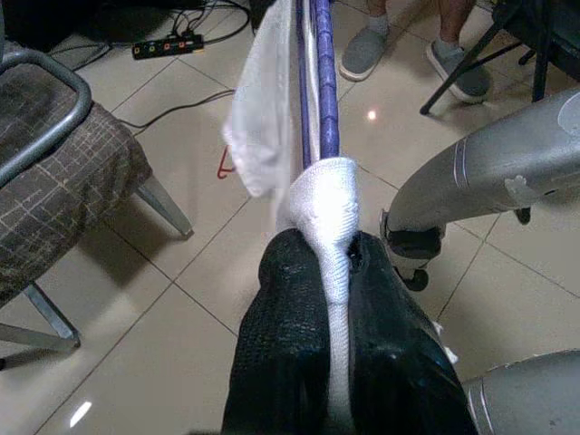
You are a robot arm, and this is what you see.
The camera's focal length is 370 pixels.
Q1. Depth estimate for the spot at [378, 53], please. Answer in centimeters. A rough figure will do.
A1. 118 cm.

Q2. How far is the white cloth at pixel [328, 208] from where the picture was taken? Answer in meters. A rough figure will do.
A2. 0.07 m.

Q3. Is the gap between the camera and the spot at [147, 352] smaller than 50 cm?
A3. No.

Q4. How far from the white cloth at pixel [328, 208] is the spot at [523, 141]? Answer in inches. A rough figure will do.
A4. 14 in.

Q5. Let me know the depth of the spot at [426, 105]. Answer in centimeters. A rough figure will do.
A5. 107 cm.

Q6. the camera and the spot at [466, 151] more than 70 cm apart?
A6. No.

